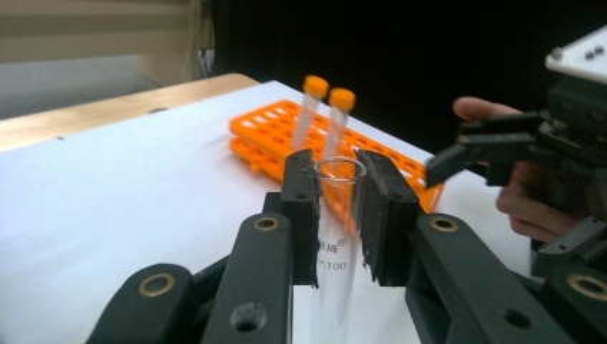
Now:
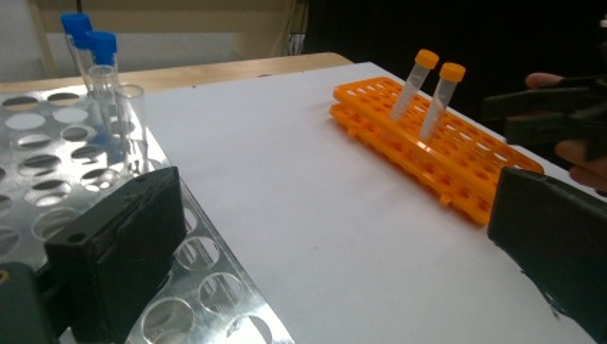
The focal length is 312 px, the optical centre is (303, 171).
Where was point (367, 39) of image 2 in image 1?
[277, 52]
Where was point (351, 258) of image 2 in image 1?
hidden
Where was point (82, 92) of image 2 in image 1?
out of view
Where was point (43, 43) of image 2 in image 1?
out of view
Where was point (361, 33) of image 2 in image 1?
[270, 46]
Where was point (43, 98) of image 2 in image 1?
out of view
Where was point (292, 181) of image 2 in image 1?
[187, 240]
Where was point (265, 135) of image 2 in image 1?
[154, 186]
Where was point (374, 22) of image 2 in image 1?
[281, 35]
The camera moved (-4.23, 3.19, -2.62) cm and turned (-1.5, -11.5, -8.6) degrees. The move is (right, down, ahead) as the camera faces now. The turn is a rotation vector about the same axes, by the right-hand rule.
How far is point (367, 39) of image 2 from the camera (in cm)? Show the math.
Match in image 1: (277, 52)
Lens distortion: small
Without the rotation = (277, 52) rotated by (1.5, 11.5, 8.6) degrees = (359, 44)
Shift in x = 359 - 367 = -8 px, too small to triangulate
Depth by eye ≈ 137.7 cm
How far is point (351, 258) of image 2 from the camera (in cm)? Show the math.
Match in image 1: hidden, so can't triangulate
Depth by eye ≈ 26.1 cm
